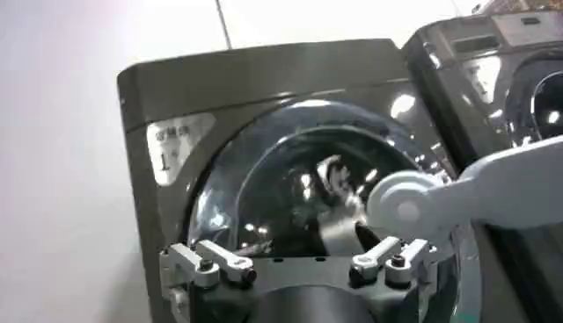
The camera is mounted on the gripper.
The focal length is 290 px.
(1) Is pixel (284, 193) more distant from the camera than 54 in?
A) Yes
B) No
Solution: B
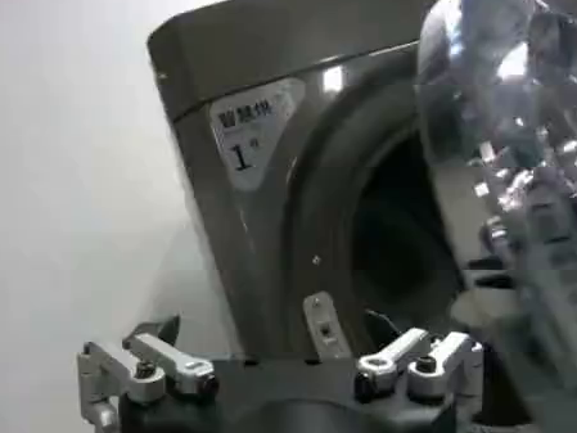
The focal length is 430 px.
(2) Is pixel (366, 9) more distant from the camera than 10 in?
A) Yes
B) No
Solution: A
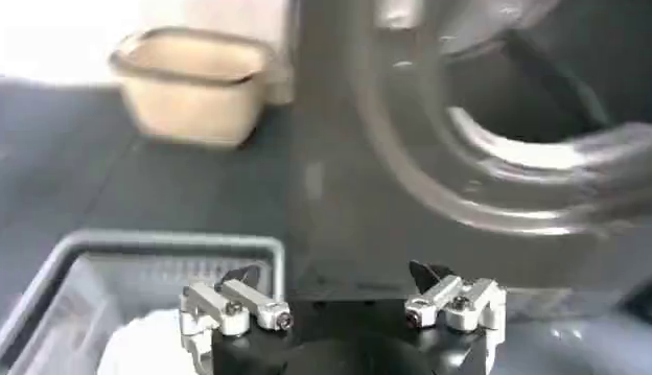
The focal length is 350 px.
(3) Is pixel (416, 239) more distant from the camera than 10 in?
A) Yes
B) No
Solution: A
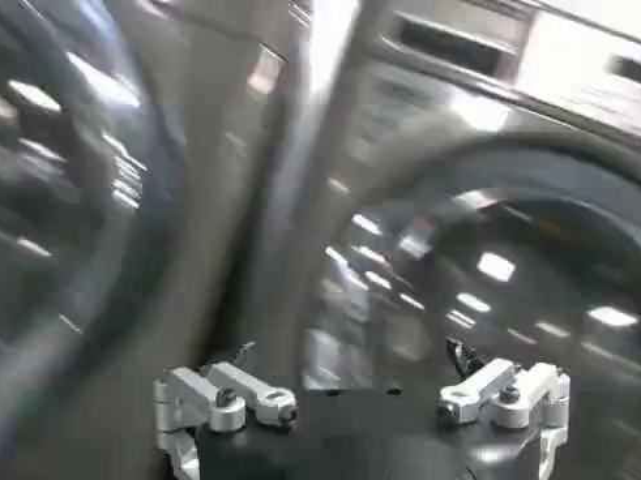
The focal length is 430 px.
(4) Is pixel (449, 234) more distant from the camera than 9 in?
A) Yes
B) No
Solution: A
